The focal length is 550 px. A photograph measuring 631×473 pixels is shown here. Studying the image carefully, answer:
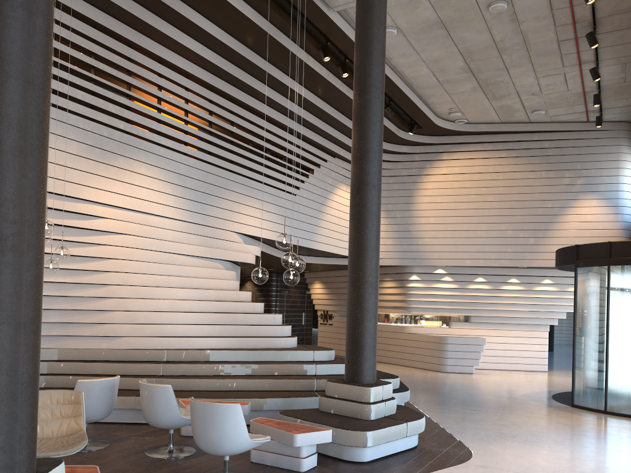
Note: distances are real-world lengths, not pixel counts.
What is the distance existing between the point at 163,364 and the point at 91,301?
1303 millimetres

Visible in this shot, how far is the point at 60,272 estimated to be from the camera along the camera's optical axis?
7.15m

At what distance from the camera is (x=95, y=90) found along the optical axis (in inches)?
292

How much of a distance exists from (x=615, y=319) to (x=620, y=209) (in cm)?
530

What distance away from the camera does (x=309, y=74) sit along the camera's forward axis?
10.2 metres

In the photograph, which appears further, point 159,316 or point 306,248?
point 306,248

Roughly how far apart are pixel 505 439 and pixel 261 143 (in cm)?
693

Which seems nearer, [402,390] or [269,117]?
[402,390]

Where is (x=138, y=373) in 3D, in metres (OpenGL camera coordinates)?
(-2.44, -1.88, -7.34)

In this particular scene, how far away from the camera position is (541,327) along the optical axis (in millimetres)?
14608

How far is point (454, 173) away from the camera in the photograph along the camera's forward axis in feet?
46.4

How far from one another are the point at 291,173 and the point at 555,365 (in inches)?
410

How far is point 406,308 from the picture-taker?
14774mm

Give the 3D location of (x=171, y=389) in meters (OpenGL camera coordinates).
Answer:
(-1.45, -1.53, -5.35)

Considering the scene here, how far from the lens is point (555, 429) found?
730cm

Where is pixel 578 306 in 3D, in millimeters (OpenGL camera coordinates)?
(4478, -1187, -9266)

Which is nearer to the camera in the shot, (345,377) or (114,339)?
(345,377)

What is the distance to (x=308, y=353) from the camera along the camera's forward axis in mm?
8206

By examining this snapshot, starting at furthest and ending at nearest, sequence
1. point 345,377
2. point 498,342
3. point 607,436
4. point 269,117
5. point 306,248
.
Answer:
1. point 498,342
2. point 306,248
3. point 269,117
4. point 607,436
5. point 345,377

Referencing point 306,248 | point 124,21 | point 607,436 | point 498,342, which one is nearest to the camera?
point 607,436

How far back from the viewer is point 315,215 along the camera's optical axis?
12.6m

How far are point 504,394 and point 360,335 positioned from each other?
538 cm

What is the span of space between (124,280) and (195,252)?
149 cm
